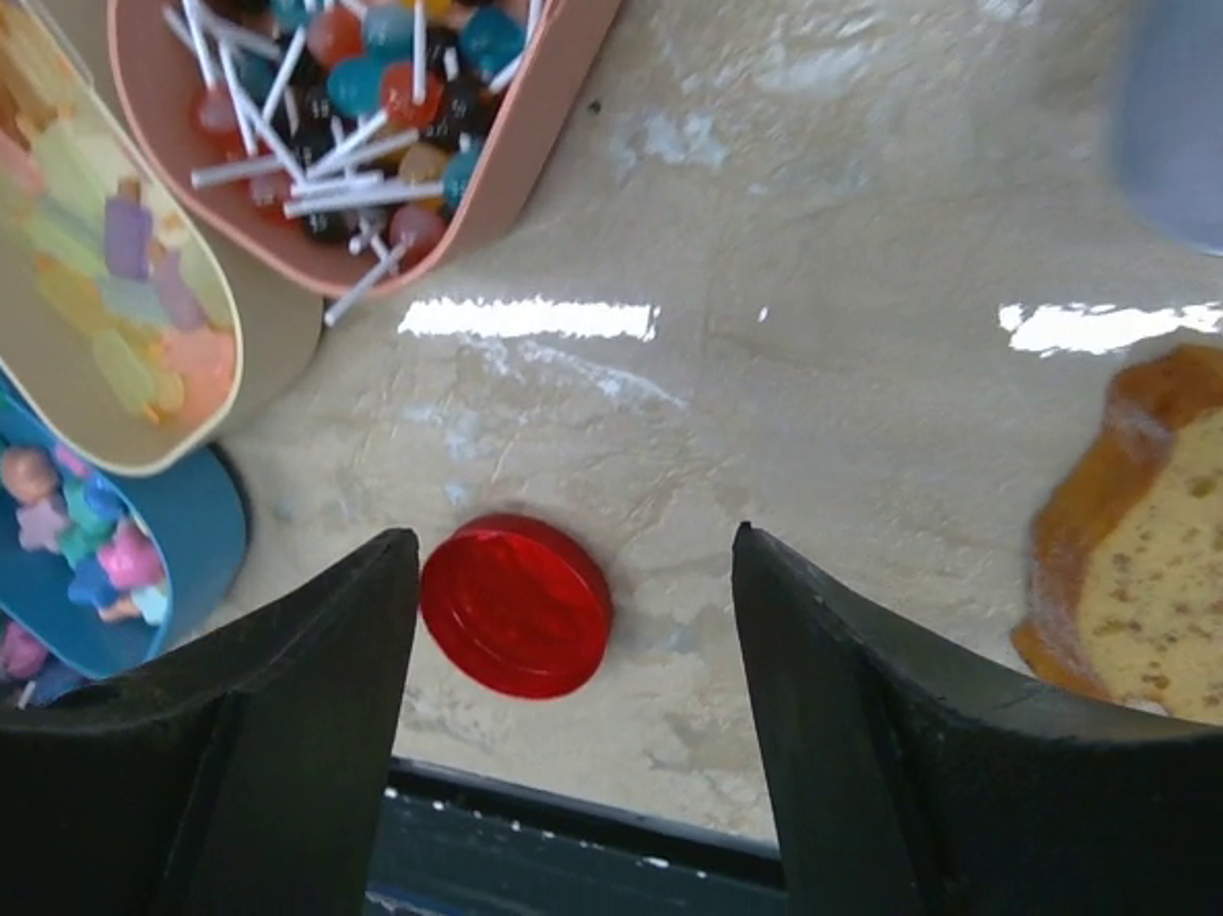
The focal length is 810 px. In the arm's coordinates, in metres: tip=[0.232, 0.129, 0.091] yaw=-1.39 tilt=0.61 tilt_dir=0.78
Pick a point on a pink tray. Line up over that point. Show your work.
Pink tray: pixel (368, 81)
Where the gripper would land: (686, 394)
Gap right in the image ~ -0.075 m
Gap up in the image ~ 0.079 m
Image right, in the arm's axes = (cos(yaw), sin(yaw)) = (cos(-1.39), sin(-1.39)) = (0.180, -0.984)
Image up, in the arm's axes = (-sin(yaw), cos(yaw)) = (0.984, 0.180)
Move = gap right * image right + gap up * image up = -0.075 * (0.180, -0.984) + 0.079 * (0.984, 0.180) = (0.064, 0.088) m
Target = tip + move = (0.232, 0.129) + (0.064, 0.088) = (0.296, 0.217) m
Distance to move = sqrt(0.064**2 + 0.088**2) = 0.109 m
Lined up to begin with (within 0.02 m)? 0.109 >= 0.02, so no
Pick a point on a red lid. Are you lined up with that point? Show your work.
Red lid: pixel (516, 605)
Where the gripper would land: (686, 394)
Gap right in the image ~ -0.052 m
Gap up in the image ~ -0.079 m
Image right, in the arm's axes = (cos(yaw), sin(yaw)) = (cos(-1.39), sin(-1.39)) = (0.180, -0.984)
Image up, in the arm's axes = (-sin(yaw), cos(yaw)) = (0.984, 0.180)
Move = gap right * image right + gap up * image up = -0.052 * (0.180, -0.984) + (-0.079) * (0.984, 0.180) = (-0.087, 0.037) m
Target = tip + move = (0.232, 0.129) + (-0.087, 0.037) = (0.145, 0.166) m
Distance to move = sqrt((-0.087)**2 + 0.037**2) = 0.095 m
Lined up (within 0.02 m)? 0.095 >= 0.02, so no
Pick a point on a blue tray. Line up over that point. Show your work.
Blue tray: pixel (27, 545)
Where the gripper would land: (686, 394)
Gap right in the image ~ -0.263 m
Gap up in the image ~ -0.090 m
Image right, in the arm's axes = (cos(yaw), sin(yaw)) = (cos(-1.39), sin(-1.39)) = (0.180, -0.984)
Image up, in the arm's axes = (-sin(yaw), cos(yaw)) = (0.984, 0.180)
Move = gap right * image right + gap up * image up = -0.263 * (0.180, -0.984) + (-0.090) * (0.984, 0.180) = (-0.136, 0.243) m
Target = tip + move = (0.232, 0.129) + (-0.136, 0.243) = (0.096, 0.372) m
Distance to move = sqrt((-0.136)**2 + 0.243**2) = 0.278 m
Lined up to begin with (within 0.02 m)? 0.278 >= 0.02, so no
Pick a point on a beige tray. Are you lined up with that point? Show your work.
Beige tray: pixel (58, 236)
Where the gripper would land: (686, 394)
Gap right in the image ~ -0.210 m
Gap up in the image ~ 0.034 m
Image right, in the arm's axes = (cos(yaw), sin(yaw)) = (cos(-1.39), sin(-1.39)) = (0.180, -0.984)
Image up, in the arm's axes = (-sin(yaw), cos(yaw)) = (0.984, 0.180)
Move = gap right * image right + gap up * image up = -0.210 * (0.180, -0.984) + 0.034 * (0.984, 0.180) = (-0.004, 0.213) m
Target = tip + move = (0.232, 0.129) + (-0.004, 0.213) = (0.228, 0.342) m
Distance to move = sqrt((-0.004)**2 + 0.213**2) = 0.213 m
Lined up (within 0.02 m)? 0.213 >= 0.02, so no
